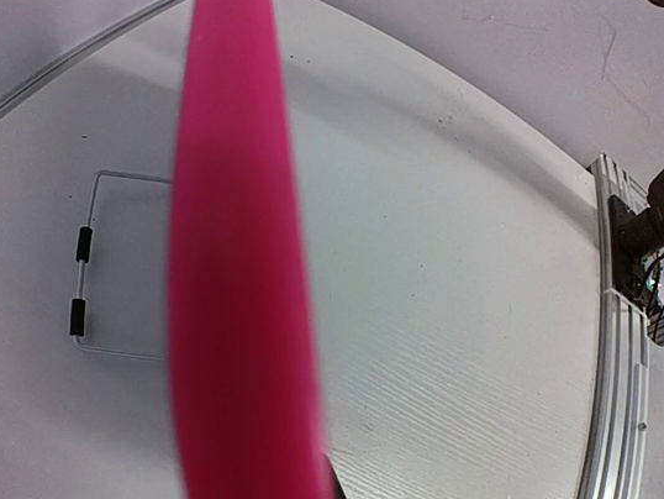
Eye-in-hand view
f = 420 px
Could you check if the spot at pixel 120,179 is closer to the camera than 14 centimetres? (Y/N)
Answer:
N
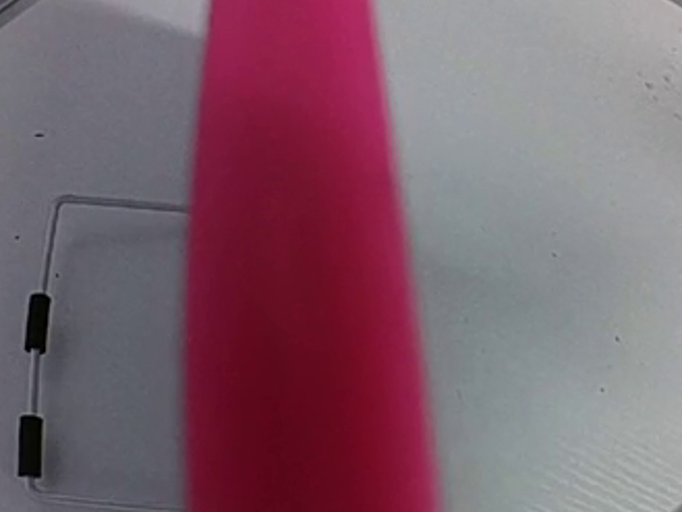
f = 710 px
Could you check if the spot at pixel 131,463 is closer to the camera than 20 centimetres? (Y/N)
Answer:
N
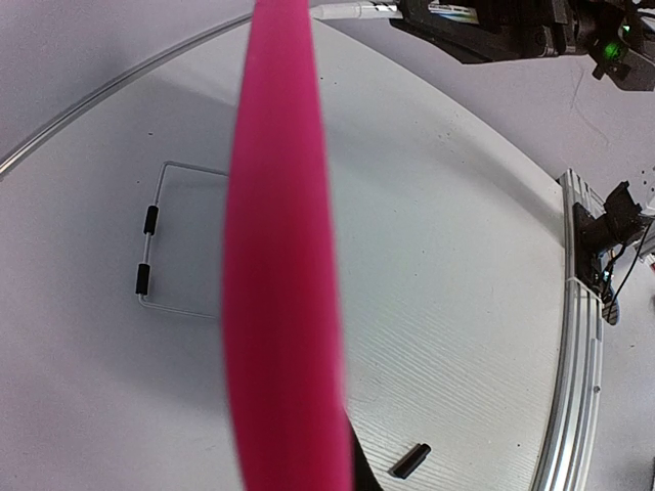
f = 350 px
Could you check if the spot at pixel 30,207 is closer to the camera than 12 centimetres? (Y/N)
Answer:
N
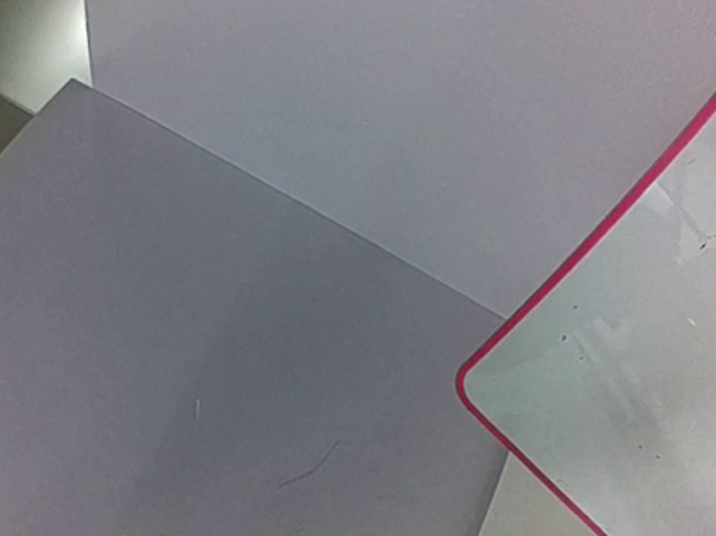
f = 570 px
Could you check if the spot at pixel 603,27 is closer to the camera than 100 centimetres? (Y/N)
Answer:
Y
